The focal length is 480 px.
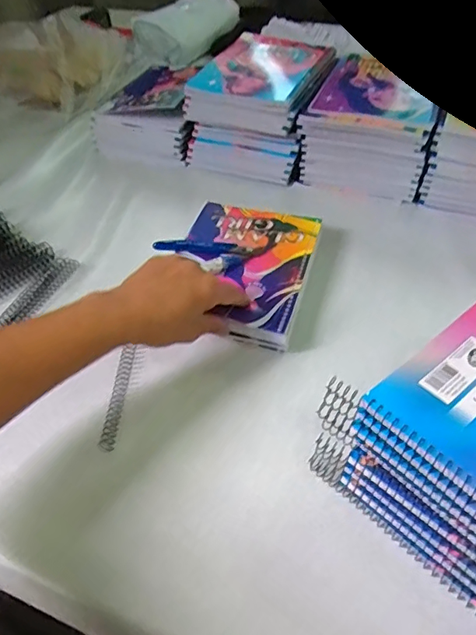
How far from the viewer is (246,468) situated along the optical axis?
1.278ft

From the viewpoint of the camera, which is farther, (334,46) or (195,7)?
(195,7)

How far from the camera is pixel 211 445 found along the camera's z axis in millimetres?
406

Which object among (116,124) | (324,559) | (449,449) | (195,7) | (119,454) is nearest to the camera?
(449,449)

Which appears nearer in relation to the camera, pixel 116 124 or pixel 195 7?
pixel 116 124

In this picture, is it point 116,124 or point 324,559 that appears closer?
point 324,559

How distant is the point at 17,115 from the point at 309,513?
76.9 centimetres

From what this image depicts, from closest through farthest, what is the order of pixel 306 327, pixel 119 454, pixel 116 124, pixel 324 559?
pixel 324 559
pixel 119 454
pixel 306 327
pixel 116 124

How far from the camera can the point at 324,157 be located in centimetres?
63.5

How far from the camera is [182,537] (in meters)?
0.352

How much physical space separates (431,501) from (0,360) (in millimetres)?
287

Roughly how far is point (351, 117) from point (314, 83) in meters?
0.105

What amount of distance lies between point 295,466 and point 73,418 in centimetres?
19.4

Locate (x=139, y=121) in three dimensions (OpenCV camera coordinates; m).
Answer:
(-0.142, -0.282, 0.696)

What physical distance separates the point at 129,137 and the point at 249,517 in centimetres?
56.1

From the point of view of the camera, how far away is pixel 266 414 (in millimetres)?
425

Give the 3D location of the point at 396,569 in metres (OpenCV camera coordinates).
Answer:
(0.108, 0.171, 0.330)

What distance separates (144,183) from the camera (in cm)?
72.2

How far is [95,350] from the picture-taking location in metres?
0.352

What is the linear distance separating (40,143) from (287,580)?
72.5cm

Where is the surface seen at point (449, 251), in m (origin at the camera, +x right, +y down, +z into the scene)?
(0.258, -0.080, 0.588)

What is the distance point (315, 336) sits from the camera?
0.485 meters

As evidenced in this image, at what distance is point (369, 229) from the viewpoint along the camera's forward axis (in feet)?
2.038
